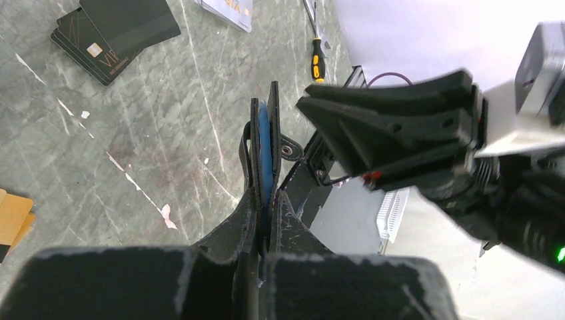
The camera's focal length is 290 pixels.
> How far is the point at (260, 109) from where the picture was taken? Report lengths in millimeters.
139 mm
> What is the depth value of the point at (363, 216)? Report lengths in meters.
0.803 m
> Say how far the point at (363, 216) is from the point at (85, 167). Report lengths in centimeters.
69.6 cm
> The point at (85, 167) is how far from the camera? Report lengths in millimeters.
258 mm
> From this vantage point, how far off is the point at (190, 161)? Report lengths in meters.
0.348 m
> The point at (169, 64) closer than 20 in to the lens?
yes
